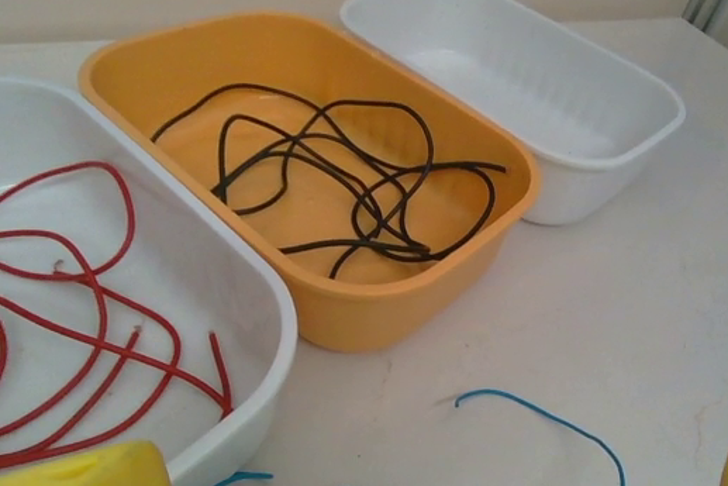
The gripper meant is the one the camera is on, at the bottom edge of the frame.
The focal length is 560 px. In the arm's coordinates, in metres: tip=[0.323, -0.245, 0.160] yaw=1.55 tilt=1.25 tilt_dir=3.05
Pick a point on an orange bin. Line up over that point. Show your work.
Orange bin: at (334, 323)
Spot straight below the gripper: below the picture
Gap right in the picture ≈ -0.027 m
Gap up in the picture ≈ 0.114 m
Picture right, in the arm's axes = (cos(yaw), sin(yaw)) = (cos(1.55), sin(1.55)) = (0.021, 1.000)
Picture up, in the arm's axes = (-sin(yaw), cos(yaw)) = (-1.000, 0.021)
Move = gap right × picture right + gap up × picture up = -0.027 × (0.021, 1.000) + 0.114 × (-1.000, 0.021) = (-0.115, -0.025) m
Target = tip + move = (0.323, -0.245) + (-0.115, -0.025) = (0.208, -0.270) m
Distance to move = √((-0.115)² + (-0.025)²) = 0.118 m
Lined up before the move (within 0.02 m)? 0.118 ≥ 0.02, so no
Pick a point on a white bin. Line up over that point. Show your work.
White bin: at (254, 337)
Spot straight below the gripper: below the picture
Gap right in the picture ≈ -0.062 m
Gap up in the picture ≈ 0.112 m
Picture right, in the arm's axes = (cos(yaw), sin(yaw)) = (cos(1.55), sin(1.55)) = (0.021, 1.000)
Picture up, in the arm's axes = (-sin(yaw), cos(yaw)) = (-1.000, 0.021)
Move = gap right × picture right + gap up × picture up = -0.062 × (0.021, 1.000) + 0.112 × (-1.000, 0.021) = (-0.113, -0.060) m
Target = tip + move = (0.323, -0.245) + (-0.113, -0.060) = (0.210, -0.305) m
Distance to move = √((-0.113)² + (-0.060)²) = 0.128 m
Lined up before the move (within 0.02 m)? 0.128 ≥ 0.02, so no
